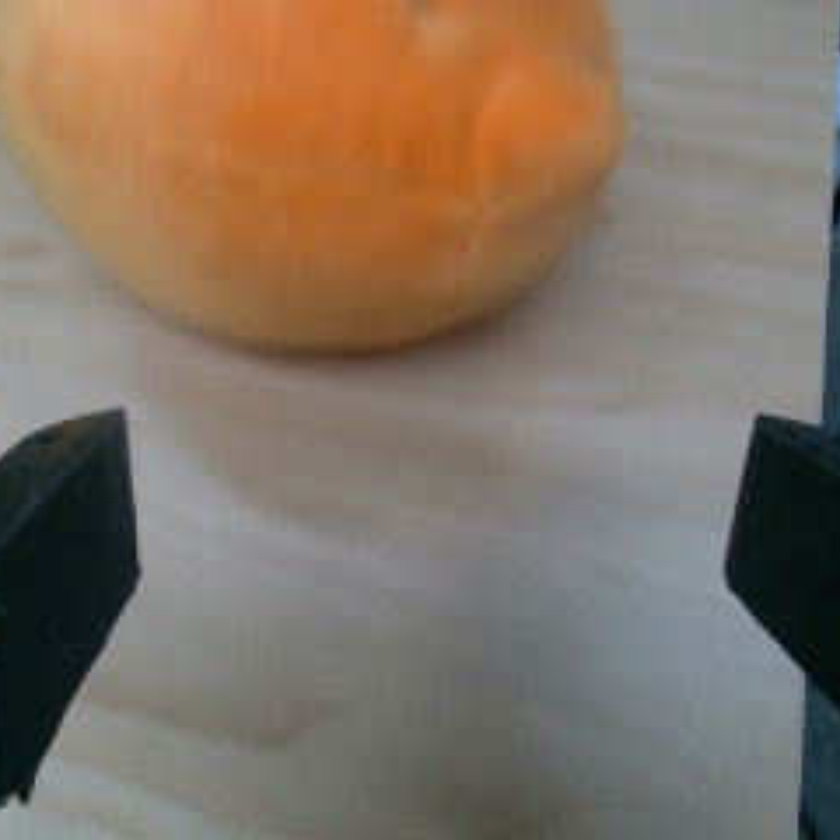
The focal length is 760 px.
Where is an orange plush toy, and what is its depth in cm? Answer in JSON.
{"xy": [323, 166], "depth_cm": 15.0}
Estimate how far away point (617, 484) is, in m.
0.184
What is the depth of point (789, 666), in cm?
16.0
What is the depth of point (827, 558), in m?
0.077
